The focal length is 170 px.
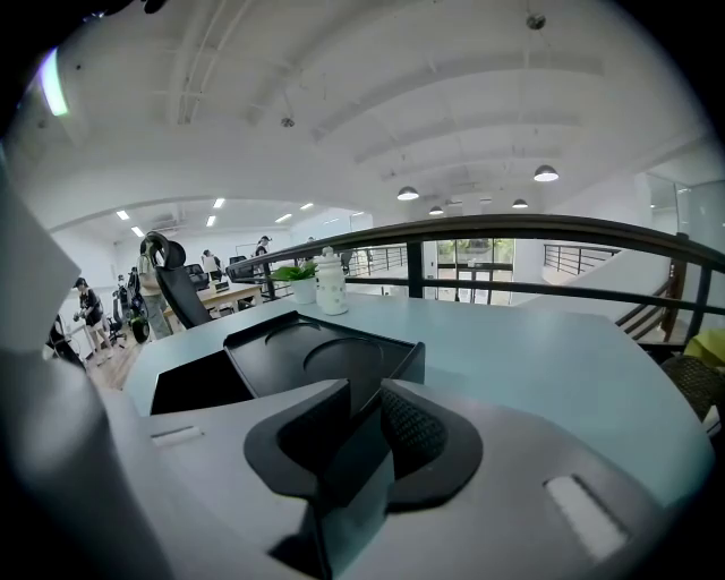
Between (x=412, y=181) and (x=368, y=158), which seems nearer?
(x=368, y=158)

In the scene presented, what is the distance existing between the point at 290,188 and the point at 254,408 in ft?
13.01

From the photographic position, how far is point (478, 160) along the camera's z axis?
3.40m

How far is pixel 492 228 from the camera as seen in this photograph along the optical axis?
46.0 cm

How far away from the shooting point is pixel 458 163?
373.3cm

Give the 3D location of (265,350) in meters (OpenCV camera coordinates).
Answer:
(-0.112, 0.065, 0.180)

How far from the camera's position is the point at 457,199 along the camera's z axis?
4995mm

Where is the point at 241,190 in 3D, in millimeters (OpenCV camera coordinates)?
(-2068, -1793, 2331)

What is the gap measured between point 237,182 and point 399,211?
5673 millimetres

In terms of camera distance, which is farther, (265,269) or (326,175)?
(326,175)

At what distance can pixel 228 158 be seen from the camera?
1.94 m

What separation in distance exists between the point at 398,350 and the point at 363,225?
6.02m

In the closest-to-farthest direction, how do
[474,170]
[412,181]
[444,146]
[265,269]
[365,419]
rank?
[365,419]
[265,269]
[444,146]
[474,170]
[412,181]

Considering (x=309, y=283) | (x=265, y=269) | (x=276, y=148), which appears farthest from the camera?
(x=276, y=148)

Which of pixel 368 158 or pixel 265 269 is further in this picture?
pixel 368 158

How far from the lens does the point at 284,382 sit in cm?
13.8

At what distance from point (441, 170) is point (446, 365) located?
19.193ft

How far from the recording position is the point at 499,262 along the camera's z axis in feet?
17.38

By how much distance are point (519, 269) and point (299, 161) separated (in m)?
7.25

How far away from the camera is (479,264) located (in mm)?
5803

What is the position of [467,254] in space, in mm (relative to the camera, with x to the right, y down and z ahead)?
(4076, -1566, 5937)

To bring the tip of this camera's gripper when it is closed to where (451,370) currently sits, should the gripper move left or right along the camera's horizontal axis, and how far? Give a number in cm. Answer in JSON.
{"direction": "right", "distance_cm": 14.6}

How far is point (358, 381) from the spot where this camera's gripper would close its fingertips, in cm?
3.2

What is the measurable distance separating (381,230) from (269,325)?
1.931ft

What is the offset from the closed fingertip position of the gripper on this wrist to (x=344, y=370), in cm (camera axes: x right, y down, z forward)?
(-0.8, 1.5, 3.9)

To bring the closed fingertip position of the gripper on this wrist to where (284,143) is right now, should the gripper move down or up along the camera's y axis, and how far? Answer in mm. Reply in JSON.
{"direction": "up", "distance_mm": 3068}

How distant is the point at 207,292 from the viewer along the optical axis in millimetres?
1432
